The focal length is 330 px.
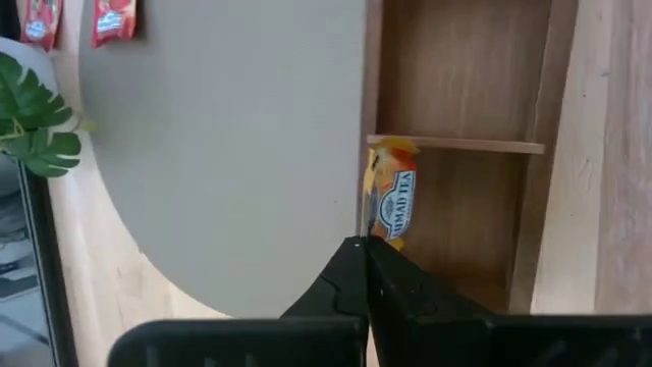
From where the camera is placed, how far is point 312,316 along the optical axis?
57 millimetres

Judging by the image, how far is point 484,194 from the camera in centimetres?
15.6

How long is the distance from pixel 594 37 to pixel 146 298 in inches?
16.78

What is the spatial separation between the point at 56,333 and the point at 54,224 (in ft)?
0.465

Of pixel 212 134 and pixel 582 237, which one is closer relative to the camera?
pixel 582 237

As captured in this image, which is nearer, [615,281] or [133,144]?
[615,281]

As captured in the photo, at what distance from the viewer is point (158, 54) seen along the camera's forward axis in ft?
0.923

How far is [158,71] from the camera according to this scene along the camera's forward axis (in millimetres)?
285

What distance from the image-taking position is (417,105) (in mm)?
161

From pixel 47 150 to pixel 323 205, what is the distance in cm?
28.7

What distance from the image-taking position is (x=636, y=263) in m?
0.156

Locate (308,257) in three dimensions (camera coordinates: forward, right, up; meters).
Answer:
(0.245, -0.015, -0.052)

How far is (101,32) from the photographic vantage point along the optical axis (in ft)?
0.978

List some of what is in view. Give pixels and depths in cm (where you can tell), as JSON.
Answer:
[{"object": "divider", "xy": [459, 145]}, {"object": "packet", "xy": [392, 199], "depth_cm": 10.8}]

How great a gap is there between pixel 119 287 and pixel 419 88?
397mm

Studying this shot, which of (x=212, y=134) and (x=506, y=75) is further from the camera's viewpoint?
(x=212, y=134)

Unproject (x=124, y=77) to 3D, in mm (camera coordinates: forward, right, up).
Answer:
(307, -192, 102)

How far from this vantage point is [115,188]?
0.346 meters
